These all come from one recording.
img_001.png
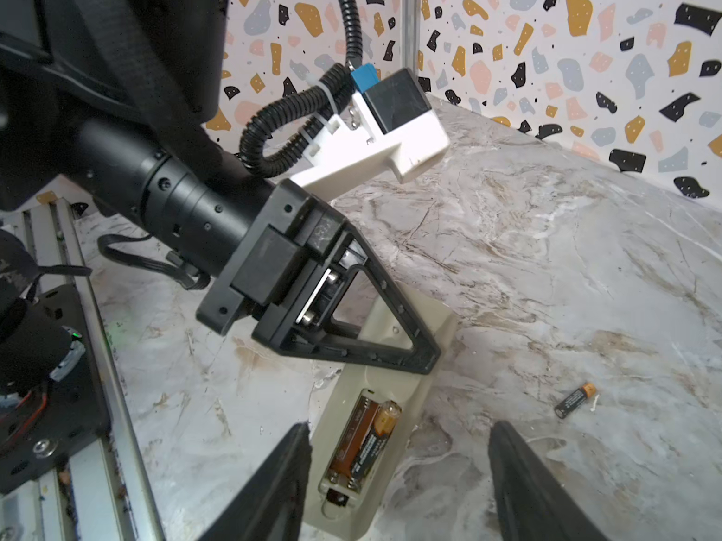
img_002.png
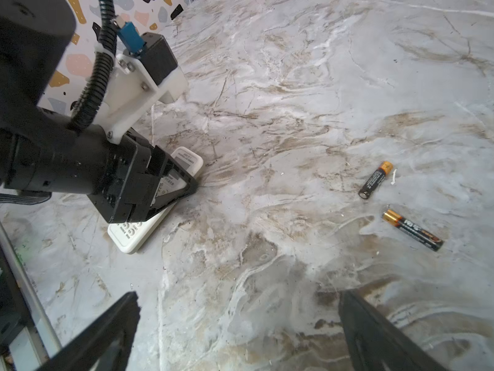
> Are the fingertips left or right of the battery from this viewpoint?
left
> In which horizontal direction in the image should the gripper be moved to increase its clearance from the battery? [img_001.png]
left
